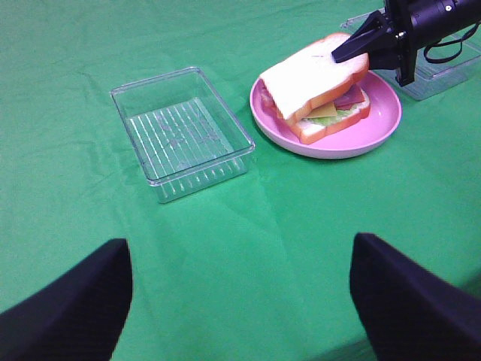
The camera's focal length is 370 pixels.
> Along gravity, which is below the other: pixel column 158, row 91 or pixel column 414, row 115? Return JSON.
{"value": "pixel column 414, row 115"}
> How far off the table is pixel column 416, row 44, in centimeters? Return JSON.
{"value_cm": 12.7}
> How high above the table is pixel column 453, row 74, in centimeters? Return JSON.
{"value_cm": 3.2}
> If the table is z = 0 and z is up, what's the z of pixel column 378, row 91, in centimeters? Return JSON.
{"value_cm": 2.1}
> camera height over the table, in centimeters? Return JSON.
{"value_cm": 36.1}
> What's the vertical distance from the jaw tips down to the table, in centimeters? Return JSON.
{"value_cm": 25.1}
